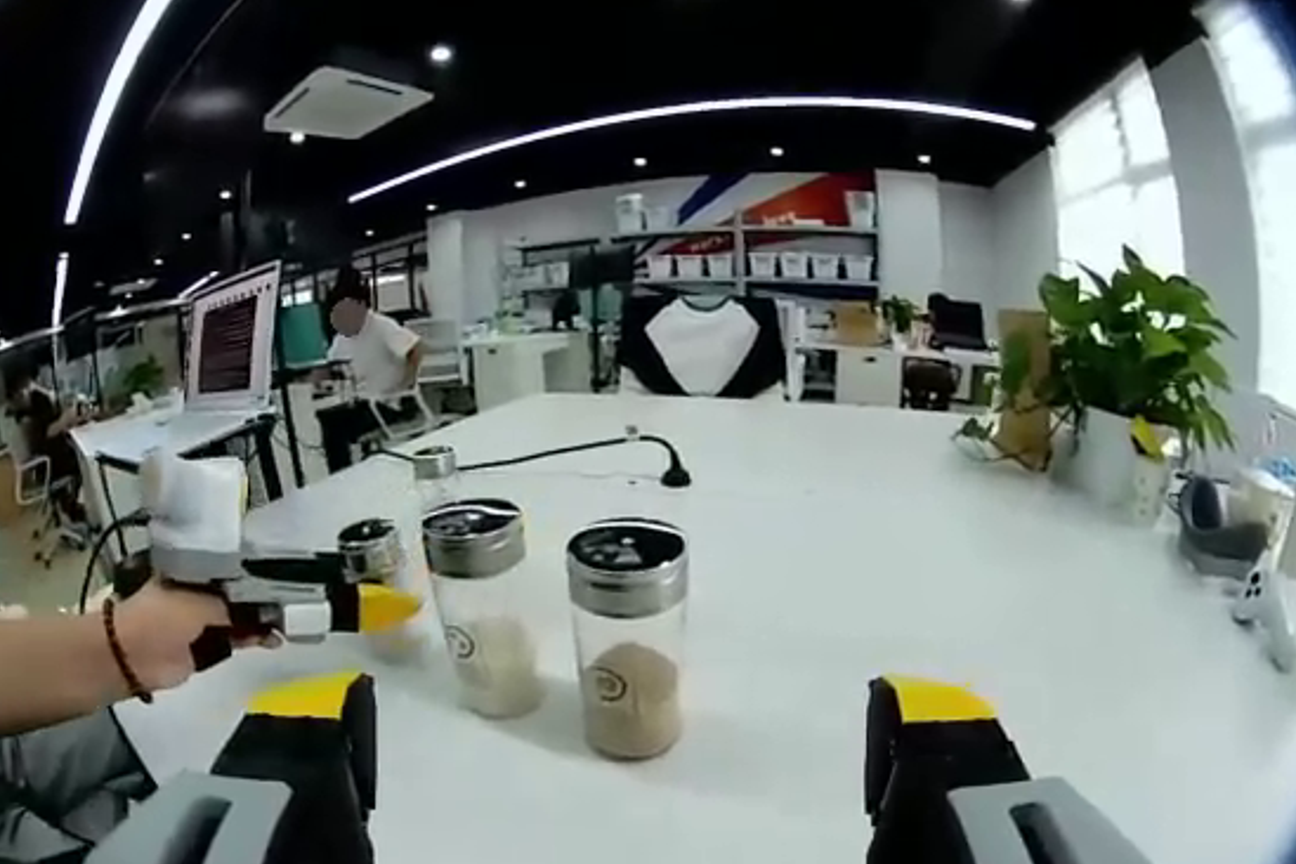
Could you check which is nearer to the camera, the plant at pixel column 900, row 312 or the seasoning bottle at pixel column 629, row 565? seasoning bottle
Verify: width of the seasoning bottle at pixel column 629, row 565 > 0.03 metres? Yes.
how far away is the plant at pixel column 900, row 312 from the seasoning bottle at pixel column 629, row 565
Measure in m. 3.18
